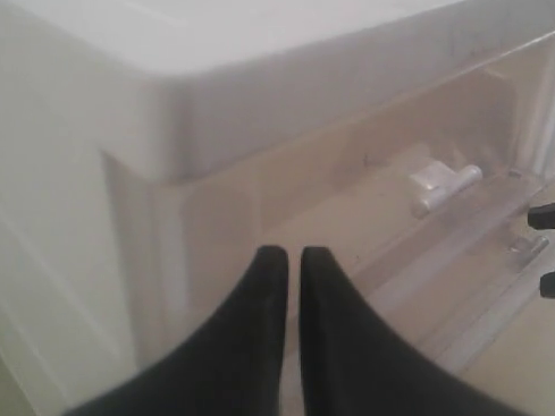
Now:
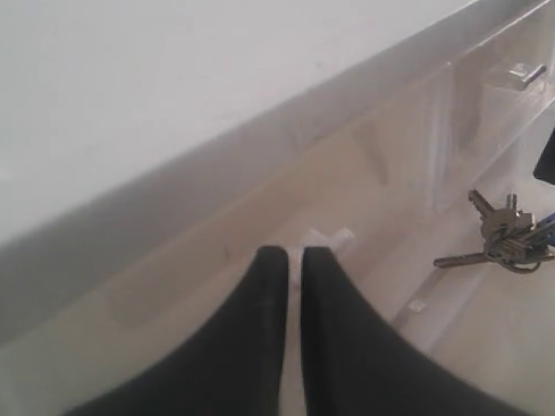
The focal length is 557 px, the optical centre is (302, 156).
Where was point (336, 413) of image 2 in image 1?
on the gripper
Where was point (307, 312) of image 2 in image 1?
on the gripper
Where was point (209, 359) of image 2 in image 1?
on the gripper
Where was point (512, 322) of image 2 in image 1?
out of view
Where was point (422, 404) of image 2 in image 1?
on the gripper
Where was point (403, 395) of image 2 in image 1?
on the gripper
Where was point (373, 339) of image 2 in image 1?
on the gripper
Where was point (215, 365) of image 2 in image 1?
on the gripper
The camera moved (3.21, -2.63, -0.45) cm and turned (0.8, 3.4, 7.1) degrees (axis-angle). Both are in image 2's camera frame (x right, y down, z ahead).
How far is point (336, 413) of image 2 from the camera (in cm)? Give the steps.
Match in image 1: it moves with the camera, so can't triangulate
Depth: about 5.8 cm
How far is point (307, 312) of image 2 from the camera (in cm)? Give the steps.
Match in image 1: it moves with the camera, so can't triangulate
Depth: about 9.6 cm
